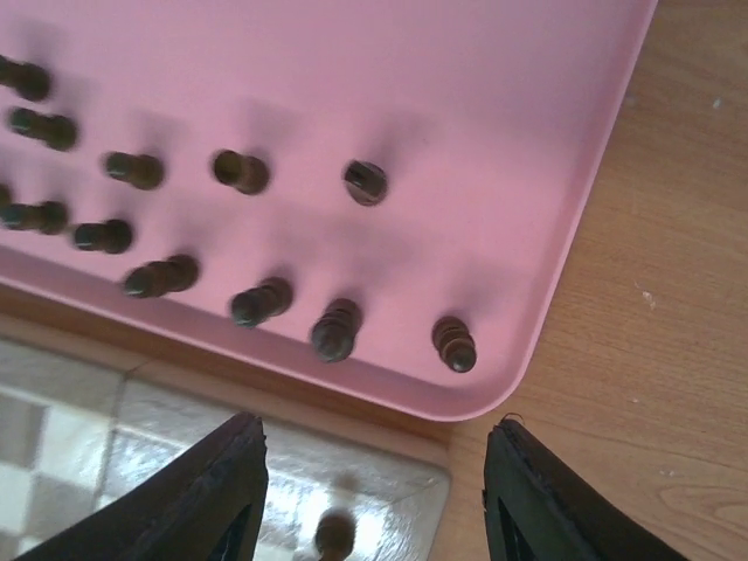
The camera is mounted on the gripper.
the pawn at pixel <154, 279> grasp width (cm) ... 1.3
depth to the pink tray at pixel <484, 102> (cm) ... 19.2
